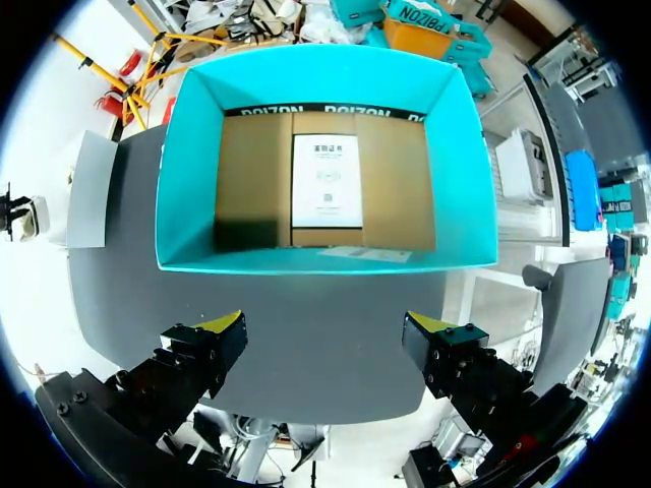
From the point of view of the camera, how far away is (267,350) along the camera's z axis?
35.0 cm

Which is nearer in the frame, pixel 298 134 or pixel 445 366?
pixel 445 366

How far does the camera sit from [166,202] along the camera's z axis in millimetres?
205

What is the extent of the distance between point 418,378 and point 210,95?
0.676 metres

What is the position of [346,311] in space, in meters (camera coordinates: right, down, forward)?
(0.033, 0.119, 0.352)

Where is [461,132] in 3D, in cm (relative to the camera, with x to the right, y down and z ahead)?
(19.5, -15.8, 23.8)

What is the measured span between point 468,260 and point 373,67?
0.305m

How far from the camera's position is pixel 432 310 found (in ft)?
1.163

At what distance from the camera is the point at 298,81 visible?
0.262 metres

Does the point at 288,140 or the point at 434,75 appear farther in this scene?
the point at 288,140

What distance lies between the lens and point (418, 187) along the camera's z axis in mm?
347

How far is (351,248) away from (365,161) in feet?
0.497

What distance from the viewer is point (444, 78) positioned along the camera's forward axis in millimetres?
218

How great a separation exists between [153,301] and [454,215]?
608mm

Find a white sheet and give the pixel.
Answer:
[328, 182]

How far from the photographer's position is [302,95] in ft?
0.963

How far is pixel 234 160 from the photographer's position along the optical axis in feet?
1.115

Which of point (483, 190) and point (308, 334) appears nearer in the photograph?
point (483, 190)
